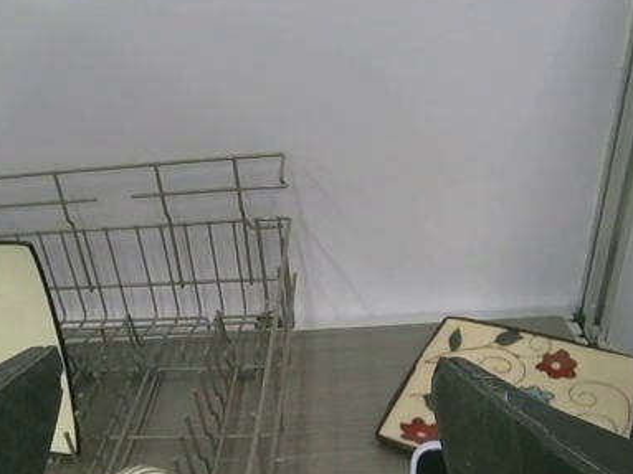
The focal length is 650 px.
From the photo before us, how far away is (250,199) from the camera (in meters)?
0.74

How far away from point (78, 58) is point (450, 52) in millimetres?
375

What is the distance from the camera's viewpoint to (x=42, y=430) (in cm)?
13.0

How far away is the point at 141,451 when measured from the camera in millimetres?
620

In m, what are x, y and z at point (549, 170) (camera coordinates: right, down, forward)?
(0.250, -0.070, 0.731)

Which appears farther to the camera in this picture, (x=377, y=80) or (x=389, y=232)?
(x=389, y=232)

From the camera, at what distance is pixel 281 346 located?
28.96 inches

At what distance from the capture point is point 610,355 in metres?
0.68

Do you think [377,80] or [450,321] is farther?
[450,321]

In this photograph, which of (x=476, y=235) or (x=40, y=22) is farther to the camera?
(x=476, y=235)

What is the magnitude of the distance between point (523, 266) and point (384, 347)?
195 millimetres

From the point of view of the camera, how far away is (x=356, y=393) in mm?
680

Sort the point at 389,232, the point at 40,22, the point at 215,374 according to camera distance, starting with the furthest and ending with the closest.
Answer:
the point at 389,232
the point at 215,374
the point at 40,22

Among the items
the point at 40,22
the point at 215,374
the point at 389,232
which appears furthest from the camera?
the point at 389,232

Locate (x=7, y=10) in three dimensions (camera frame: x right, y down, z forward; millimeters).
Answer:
(-308, -226, 637)

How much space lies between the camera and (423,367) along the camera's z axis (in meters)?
0.69

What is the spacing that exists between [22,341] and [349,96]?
402 millimetres

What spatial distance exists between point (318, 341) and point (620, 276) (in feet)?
1.12

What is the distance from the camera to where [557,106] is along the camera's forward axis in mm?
697

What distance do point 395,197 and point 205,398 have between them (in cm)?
30.6

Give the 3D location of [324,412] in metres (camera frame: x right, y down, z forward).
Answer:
(0.008, 0.181, 0.660)

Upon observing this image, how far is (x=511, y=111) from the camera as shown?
27.51 inches

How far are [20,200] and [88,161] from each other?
10.2 cm
